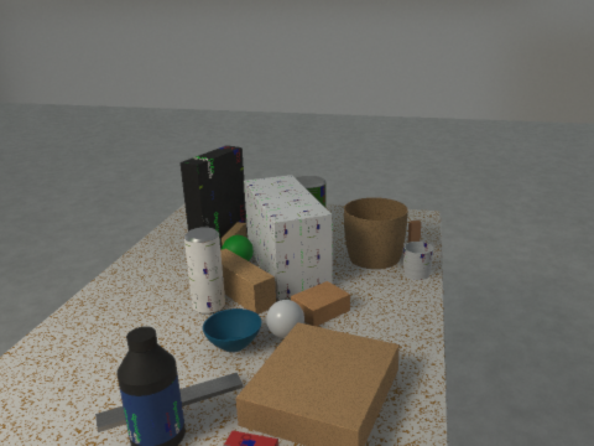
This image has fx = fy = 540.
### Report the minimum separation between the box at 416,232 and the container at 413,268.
7.5 centimetres.

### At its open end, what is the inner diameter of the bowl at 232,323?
8.0 centimetres.

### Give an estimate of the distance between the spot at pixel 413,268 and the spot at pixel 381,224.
9.8 centimetres.

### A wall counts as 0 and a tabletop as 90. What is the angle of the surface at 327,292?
90°.

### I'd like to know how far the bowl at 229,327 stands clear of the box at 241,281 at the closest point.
4.0 centimetres.

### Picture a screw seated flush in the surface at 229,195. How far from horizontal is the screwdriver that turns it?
0°.

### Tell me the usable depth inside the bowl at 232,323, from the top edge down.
3.4 centimetres.

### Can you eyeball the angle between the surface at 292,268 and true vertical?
0°.

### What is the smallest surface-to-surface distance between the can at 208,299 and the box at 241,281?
1.4 centimetres.

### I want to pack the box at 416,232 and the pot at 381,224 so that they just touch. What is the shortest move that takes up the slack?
2.3 centimetres.

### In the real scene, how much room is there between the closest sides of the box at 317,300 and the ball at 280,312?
1.4 centimetres.

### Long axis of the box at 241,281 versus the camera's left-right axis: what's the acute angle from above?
51°.

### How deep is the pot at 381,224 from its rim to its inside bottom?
9.8 centimetres.

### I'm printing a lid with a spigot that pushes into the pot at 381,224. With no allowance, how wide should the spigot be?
11.8 centimetres.

